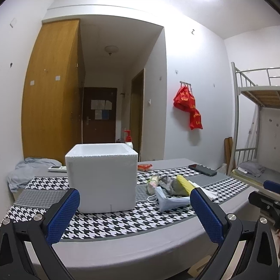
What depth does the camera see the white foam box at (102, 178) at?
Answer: Approx. 296 mm
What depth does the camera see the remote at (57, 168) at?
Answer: Approx. 552 mm
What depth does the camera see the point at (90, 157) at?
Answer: Approx. 280 mm
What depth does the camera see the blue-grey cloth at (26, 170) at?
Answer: Approx. 974 mm
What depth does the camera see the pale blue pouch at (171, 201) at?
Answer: Approx. 317 mm
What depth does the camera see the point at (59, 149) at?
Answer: Approx. 1381 mm
